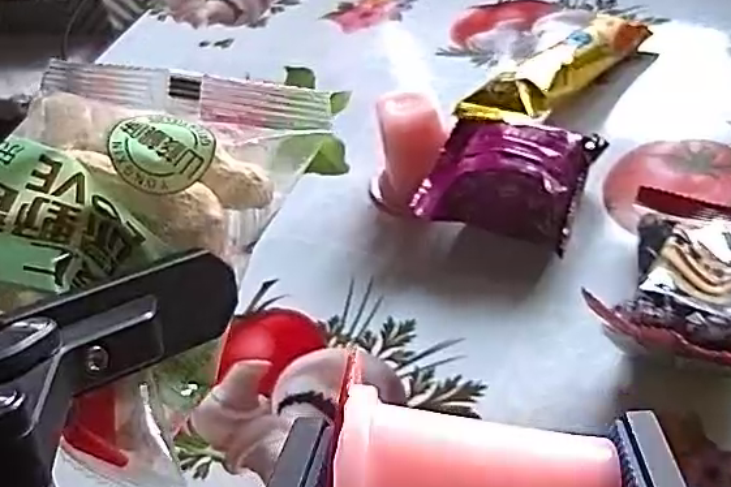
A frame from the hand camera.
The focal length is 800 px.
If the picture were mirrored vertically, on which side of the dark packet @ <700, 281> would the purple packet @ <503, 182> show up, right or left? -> left
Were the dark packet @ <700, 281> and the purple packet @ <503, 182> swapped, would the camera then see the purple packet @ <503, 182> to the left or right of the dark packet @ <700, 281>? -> right
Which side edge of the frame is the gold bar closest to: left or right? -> right
